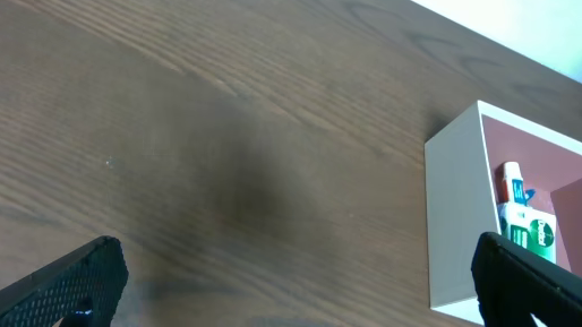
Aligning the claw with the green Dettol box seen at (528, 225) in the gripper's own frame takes 0.242 metres right and 0.184 metres down.
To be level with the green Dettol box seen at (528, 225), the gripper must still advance 0.217 metres.
